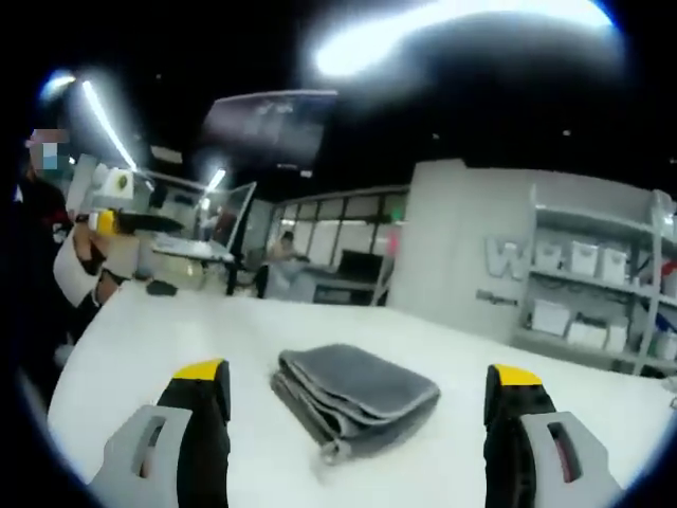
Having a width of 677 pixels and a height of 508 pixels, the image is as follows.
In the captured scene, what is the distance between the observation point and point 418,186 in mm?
3023

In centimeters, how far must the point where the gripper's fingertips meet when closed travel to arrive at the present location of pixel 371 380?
16.7

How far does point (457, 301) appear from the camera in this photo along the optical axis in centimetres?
248.1

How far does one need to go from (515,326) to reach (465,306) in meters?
0.870

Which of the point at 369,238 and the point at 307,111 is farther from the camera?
the point at 369,238

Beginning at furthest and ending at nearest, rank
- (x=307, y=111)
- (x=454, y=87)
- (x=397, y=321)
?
(x=454, y=87) → (x=397, y=321) → (x=307, y=111)

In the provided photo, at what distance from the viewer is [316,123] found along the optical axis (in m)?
0.630

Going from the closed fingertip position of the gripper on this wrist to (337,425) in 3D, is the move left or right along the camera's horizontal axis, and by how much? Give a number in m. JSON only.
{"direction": "left", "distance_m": 0.026}

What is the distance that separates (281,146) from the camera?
637 millimetres

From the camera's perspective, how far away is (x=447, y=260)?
263.8 centimetres

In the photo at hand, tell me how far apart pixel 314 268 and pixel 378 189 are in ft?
8.006

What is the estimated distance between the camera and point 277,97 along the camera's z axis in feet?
2.081

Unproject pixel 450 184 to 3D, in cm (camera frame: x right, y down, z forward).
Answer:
(131.5, -106.9, 270.6)

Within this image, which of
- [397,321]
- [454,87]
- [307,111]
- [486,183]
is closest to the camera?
[307,111]

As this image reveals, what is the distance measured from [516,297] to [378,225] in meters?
2.822

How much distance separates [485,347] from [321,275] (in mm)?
1978

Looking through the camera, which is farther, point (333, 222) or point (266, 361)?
point (333, 222)

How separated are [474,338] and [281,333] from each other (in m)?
0.784

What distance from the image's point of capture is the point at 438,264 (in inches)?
106.60

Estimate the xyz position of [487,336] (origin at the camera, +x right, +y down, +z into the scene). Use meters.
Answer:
(1.540, 0.830, 2.152)

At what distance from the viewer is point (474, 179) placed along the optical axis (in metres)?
2.487

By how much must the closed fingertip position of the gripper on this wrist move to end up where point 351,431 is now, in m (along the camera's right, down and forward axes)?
(-0.012, 0.106, 0.045)

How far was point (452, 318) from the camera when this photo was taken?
2.489m

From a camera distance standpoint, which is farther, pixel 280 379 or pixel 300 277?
pixel 300 277

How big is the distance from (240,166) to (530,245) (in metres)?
2.100

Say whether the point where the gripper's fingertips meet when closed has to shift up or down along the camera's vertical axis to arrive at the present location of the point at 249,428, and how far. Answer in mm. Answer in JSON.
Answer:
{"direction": "down", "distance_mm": 120}

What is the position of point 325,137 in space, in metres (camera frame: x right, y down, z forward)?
(-0.090, -0.415, 0.649)
